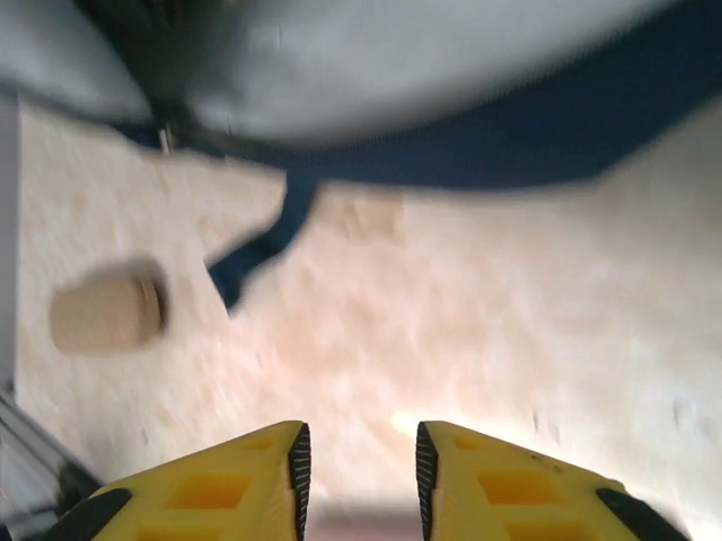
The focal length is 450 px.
Is the point at (76, 246) further away from the camera than the point at (554, 457)? -> yes
is the camera less than 4 cm away from the point at (460, 468) -> no
Is it the case that the point at (522, 287) lies farther from the camera than the point at (517, 450)? -> yes
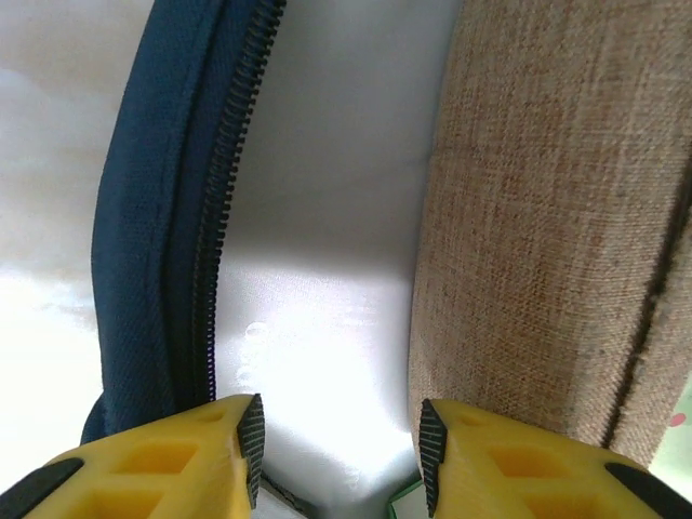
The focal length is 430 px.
is the camera less than 5 cm away from the point at (234, 108) -> no
Is it the case that the point at (435, 51) lies farther from the camera than the point at (157, 250)? -> yes
